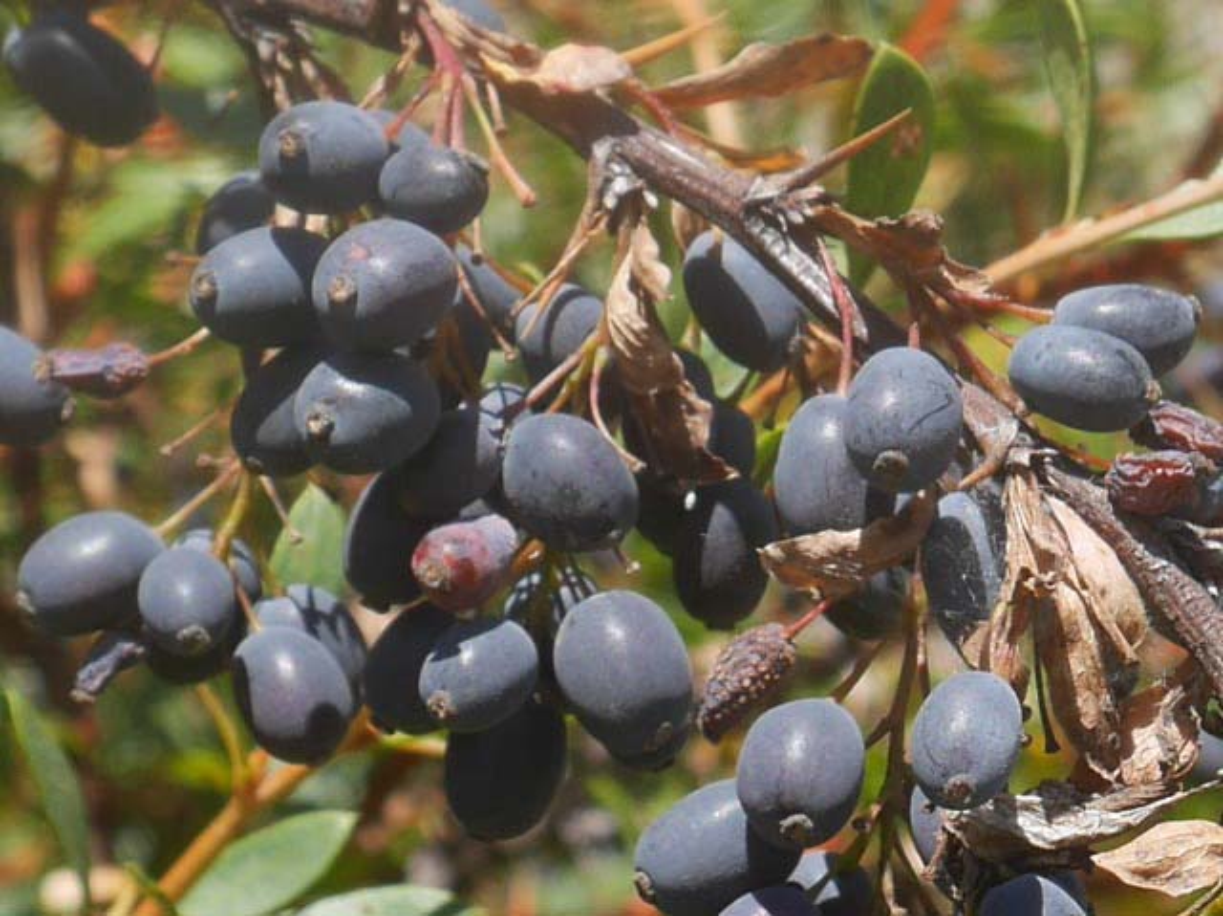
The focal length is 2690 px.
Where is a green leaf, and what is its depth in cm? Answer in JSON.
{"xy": [895, 150], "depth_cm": 17.5}
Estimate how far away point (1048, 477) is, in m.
0.139
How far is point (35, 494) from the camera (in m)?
0.229
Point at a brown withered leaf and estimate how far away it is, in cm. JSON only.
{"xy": [1088, 635], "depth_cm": 13.6}
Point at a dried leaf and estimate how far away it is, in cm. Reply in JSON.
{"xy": [1059, 819], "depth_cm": 13.5}
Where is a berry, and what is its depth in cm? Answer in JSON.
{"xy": [625, 676], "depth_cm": 14.3}
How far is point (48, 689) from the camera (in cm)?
23.2
